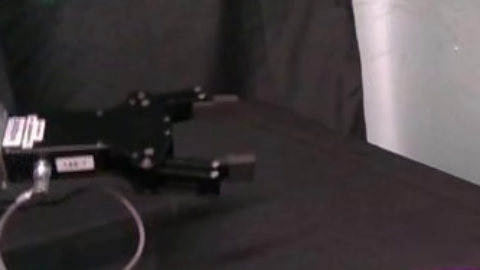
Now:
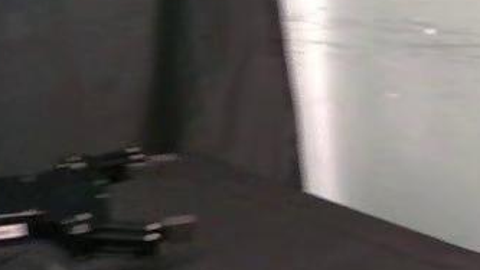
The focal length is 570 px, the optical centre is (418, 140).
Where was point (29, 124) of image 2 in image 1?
[106, 69]
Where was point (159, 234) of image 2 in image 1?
[220, 172]
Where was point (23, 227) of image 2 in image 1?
[91, 159]
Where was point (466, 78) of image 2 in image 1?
out of view
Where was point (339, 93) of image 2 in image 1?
[402, 45]
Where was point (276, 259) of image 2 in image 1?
[336, 205]
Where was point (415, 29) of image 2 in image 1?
out of view
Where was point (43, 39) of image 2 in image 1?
out of view
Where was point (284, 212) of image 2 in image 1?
[345, 161]
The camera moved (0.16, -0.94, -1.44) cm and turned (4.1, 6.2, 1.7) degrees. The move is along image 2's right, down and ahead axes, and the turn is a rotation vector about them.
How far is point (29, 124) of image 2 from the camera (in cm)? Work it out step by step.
Same point in image 1: (106, 69)
Lens distortion: too large to triangulate
Depth by eye ≈ 77.1 cm
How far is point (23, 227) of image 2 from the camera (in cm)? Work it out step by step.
Same point in image 1: (91, 159)
Lens distortion: too large to triangulate
Depth by eye ≈ 35.7 cm
